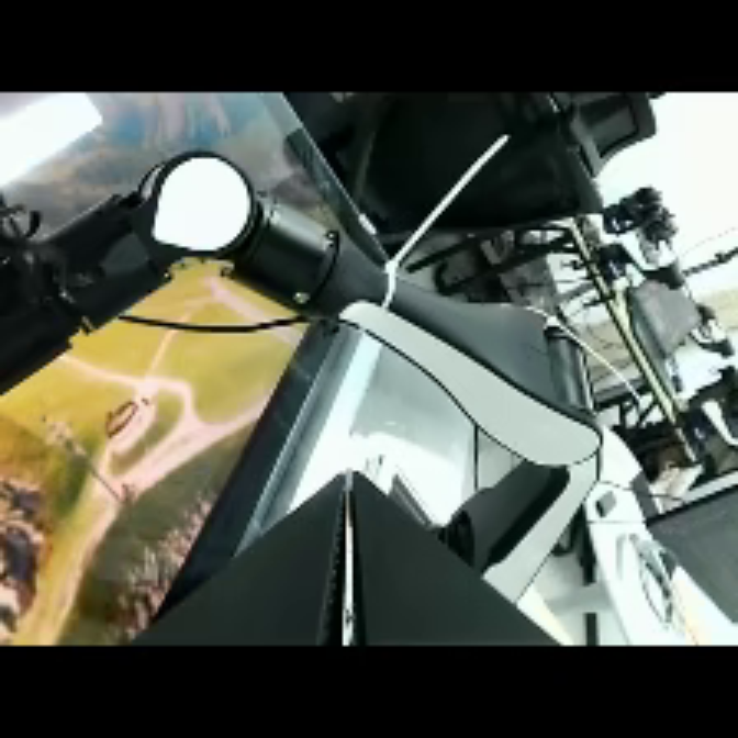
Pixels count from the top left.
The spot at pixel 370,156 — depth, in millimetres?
approximately 1704 millimetres
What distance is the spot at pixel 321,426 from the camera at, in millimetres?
approximately 889 millimetres
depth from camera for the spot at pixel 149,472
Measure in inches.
approximately 25.7 inches
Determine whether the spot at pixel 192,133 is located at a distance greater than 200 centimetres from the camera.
nope
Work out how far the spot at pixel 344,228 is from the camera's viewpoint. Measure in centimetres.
approximately 114.2 centimetres
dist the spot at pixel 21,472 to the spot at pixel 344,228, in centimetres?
approximately 69.5 centimetres
